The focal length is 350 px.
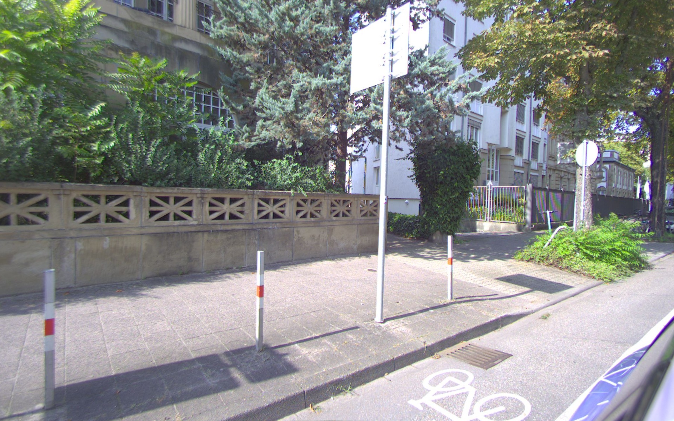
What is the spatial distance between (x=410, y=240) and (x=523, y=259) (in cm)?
333

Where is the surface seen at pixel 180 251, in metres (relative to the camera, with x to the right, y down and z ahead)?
(-2.46, 0.70, 5.62)

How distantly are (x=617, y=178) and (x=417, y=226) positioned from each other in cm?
6234

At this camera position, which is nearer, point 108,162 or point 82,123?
point 82,123

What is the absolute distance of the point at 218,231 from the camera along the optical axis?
19.8 ft

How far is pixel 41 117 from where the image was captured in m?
5.31

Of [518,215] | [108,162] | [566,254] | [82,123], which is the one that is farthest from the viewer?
[518,215]

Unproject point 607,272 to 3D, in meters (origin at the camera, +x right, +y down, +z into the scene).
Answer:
(5.71, 1.33, 7.25)

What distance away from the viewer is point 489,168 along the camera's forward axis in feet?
98.0

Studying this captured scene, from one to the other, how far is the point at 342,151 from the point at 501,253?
16.4ft

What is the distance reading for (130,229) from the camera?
5166 millimetres

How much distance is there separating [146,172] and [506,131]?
28144mm

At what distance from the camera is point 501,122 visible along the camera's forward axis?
91.0 ft

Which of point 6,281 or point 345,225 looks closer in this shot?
point 6,281

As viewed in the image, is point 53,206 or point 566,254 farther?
point 566,254

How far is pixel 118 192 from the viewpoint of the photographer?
16.6 feet

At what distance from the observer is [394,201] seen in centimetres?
2480

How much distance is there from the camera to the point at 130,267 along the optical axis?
5.16 meters

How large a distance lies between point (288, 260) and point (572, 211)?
20.1 m

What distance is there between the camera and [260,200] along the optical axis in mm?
6615

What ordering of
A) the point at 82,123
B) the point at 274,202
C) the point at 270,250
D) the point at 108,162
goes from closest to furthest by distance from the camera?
the point at 82,123
the point at 108,162
the point at 270,250
the point at 274,202

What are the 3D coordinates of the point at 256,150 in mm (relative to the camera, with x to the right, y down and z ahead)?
(-1999, -1427, 9211)

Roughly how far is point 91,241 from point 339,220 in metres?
4.69
